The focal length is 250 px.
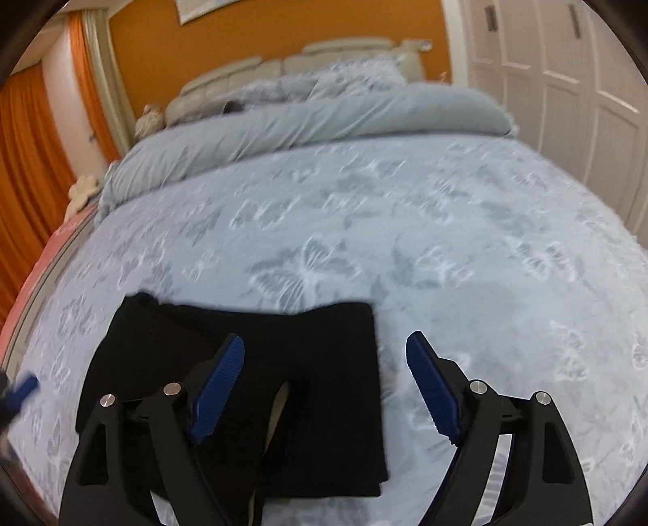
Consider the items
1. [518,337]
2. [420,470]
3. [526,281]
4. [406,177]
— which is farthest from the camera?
[406,177]

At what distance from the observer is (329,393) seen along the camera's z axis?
0.633 feet

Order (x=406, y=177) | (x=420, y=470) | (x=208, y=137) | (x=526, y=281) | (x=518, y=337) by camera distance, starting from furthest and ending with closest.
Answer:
(x=208, y=137)
(x=406, y=177)
(x=526, y=281)
(x=518, y=337)
(x=420, y=470)

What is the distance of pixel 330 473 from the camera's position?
14.1 centimetres

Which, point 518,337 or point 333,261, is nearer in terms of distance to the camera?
point 518,337

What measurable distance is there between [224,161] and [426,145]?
26.00 inches

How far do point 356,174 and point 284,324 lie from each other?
38.1 cm

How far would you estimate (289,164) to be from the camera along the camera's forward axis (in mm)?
627

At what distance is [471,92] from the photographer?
586mm

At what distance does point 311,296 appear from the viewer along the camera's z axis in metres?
0.293

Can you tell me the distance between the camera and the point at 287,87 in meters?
0.963

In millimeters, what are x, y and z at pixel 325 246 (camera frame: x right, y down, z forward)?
(0, -37, 354)

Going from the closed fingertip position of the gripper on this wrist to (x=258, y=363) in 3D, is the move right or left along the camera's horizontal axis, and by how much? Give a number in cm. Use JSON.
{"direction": "left", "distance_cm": 6.4}

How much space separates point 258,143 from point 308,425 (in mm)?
810

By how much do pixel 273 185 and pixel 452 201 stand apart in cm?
38.2

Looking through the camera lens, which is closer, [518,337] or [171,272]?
[518,337]

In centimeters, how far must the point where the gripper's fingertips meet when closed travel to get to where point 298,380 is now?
9.7

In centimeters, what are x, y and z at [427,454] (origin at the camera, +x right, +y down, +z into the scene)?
(8.2, 14.8, 15.2)

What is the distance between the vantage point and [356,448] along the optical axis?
15.5cm

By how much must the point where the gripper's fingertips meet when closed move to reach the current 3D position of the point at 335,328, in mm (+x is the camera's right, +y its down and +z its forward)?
(8, 18, 111)

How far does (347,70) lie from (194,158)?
848 mm

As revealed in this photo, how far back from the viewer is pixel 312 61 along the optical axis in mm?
1199

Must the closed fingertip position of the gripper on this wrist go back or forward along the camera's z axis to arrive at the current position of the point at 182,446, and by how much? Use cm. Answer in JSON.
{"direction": "back", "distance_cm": 8.3}

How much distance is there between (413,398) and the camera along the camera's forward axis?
7.49 inches

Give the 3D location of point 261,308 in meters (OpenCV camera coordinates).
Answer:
(-0.077, 0.042, 0.293)

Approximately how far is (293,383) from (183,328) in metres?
0.153

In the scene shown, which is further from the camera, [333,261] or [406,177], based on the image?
[406,177]
